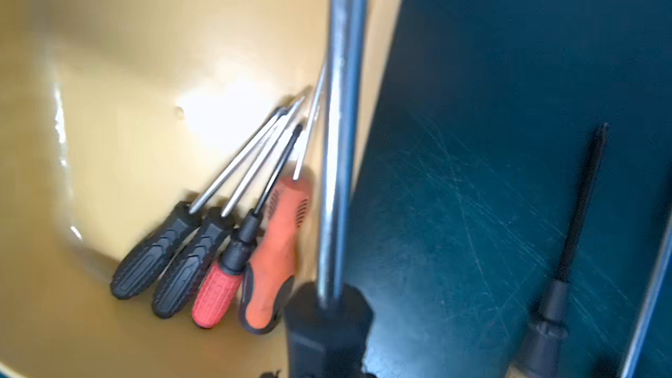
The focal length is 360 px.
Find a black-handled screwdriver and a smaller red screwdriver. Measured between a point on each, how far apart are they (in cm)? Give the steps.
Black-handled screwdriver: at (185, 272), depth ≈ 18.3 cm
Smaller red screwdriver: at (225, 276), depth ≈ 17.7 cm
Offset in the image plane ≈ 2.1 cm
Depth offset = 18.3 − 17.7 = 0.6 cm
Straight-line distance = √(offset in the image plane² + depth offset²) = √(2.1² + 0.6²) = 2.2 cm
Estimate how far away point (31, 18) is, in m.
0.16
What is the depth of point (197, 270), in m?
0.18
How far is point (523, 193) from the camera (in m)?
0.16
